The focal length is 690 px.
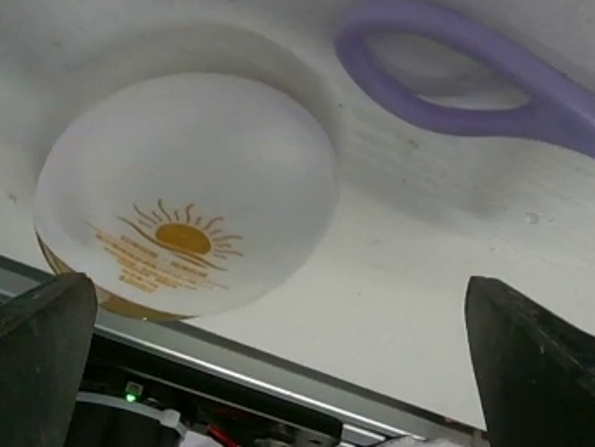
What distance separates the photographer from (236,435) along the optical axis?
0.36 metres

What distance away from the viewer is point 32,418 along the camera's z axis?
0.390 feet

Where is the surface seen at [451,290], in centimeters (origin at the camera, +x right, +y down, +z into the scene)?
(4.2, 1.8, 18.8)

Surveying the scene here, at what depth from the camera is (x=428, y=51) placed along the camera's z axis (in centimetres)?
11.7

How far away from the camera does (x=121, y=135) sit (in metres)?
0.13

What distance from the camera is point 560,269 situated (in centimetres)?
16.8

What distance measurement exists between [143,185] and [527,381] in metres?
0.08

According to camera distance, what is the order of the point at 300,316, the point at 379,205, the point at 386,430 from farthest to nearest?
the point at 386,430
the point at 300,316
the point at 379,205

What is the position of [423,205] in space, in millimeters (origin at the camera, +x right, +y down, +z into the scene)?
(29, -4, 157)

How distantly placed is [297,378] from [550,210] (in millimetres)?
163

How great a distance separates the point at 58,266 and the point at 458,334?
11.8 centimetres

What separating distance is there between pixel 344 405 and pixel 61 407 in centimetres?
18.5

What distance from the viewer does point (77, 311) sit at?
143 millimetres

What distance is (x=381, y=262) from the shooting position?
0.18 meters

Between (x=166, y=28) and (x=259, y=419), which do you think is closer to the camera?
(x=166, y=28)

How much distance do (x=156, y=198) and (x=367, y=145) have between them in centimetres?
4.5

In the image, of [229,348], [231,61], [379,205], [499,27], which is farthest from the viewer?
[229,348]

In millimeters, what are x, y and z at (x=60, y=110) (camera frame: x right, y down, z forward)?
(-54, -26, 156)

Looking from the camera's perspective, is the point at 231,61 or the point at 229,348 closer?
the point at 231,61

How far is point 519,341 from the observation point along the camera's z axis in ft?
0.37

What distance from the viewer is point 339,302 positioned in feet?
0.69

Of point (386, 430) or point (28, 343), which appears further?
point (386, 430)
